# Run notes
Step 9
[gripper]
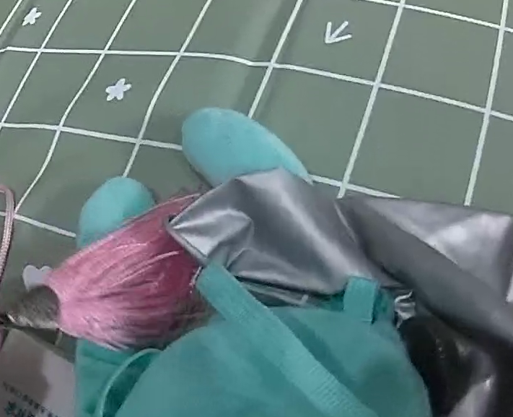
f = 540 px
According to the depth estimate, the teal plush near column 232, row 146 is 20cm from the camera.
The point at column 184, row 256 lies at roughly 18cm from the camera.
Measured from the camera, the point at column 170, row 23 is 26cm away.
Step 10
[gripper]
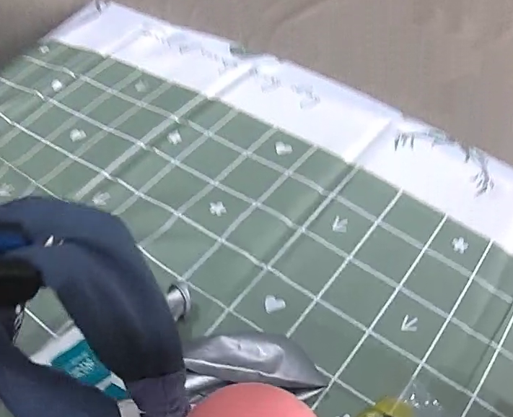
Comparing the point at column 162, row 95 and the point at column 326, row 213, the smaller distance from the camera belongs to the point at column 326, row 213.
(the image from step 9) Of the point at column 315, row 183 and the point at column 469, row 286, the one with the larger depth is the point at column 315, row 183.
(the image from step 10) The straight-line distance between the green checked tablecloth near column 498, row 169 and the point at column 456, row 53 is 20cm.
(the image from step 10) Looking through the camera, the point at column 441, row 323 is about 39cm away.
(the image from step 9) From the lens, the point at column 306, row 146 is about 21cm away.
